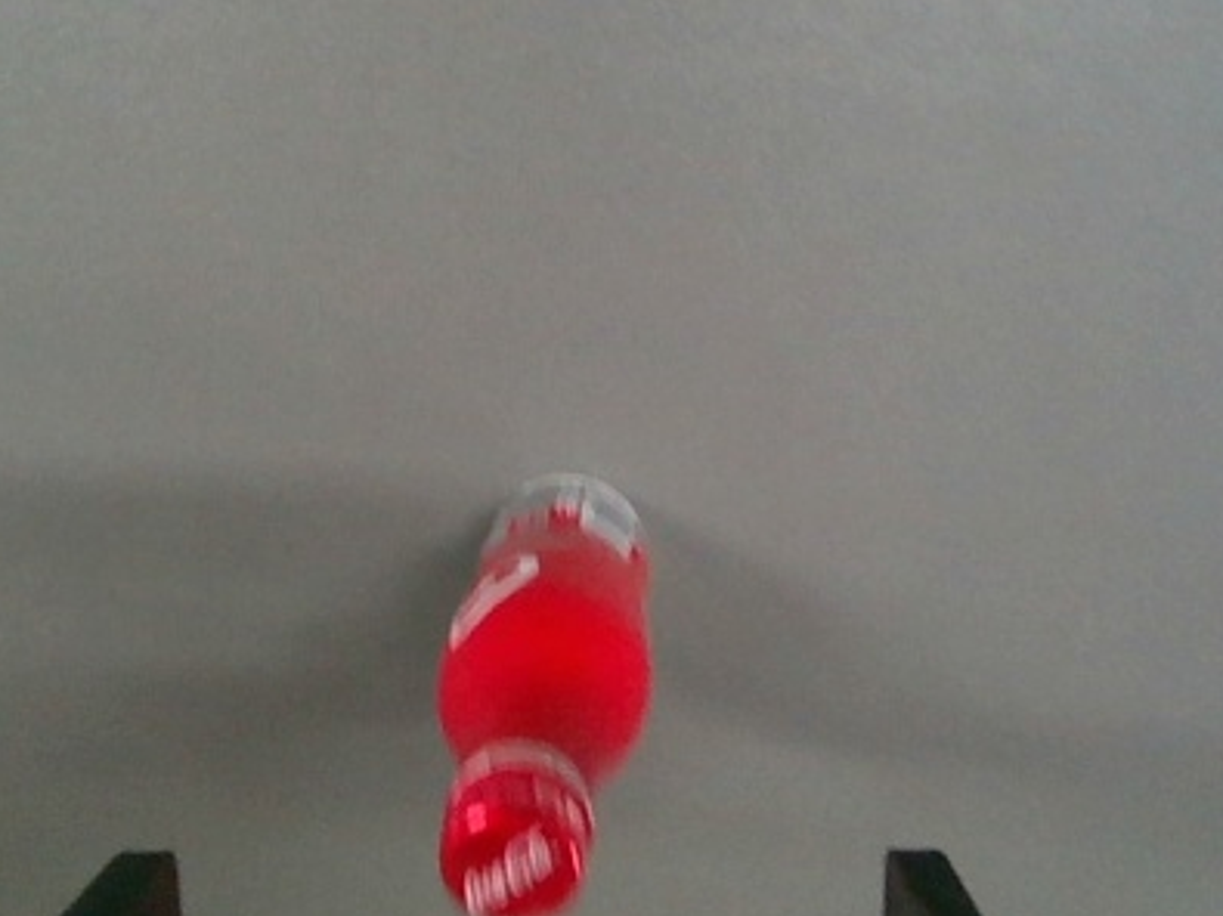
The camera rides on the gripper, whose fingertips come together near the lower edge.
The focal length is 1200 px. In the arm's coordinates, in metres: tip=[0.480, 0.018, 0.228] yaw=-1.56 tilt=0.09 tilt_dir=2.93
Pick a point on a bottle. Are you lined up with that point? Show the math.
Bottle: at (540, 688)
Where the gripper would land: (563, 576)
Gap right in the image ≈ -0.004 m
Gap up in the image ≈ -0.011 m
Image right, in the arm's axes = (cos(yaw), sin(yaw)) = (cos(-1.56), sin(-1.56)) = (0.011, -1.000)
Image up, in the arm's axes = (-sin(yaw), cos(yaw)) = (1.000, 0.011)
Move = gap right × image right + gap up × image up = -0.004 × (0.011, -1.000) + (-0.011) × (1.000, 0.011) = (-0.011, 0.004) m
Target = tip + move = (0.480, 0.018) + (-0.011, 0.004) = (0.469, 0.022) m
Length of the move = √((-0.011)² + 0.004²) = 0.012 m
Lined up (within 0.02 m)? 0.012 < 0.02, so yes
